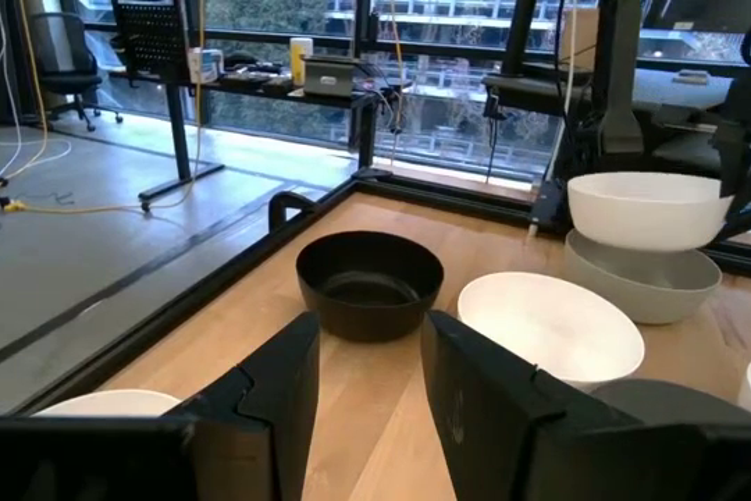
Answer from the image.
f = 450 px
[INFO] distance camera to the black bowl @ column 369, row 283: 0.550 meters
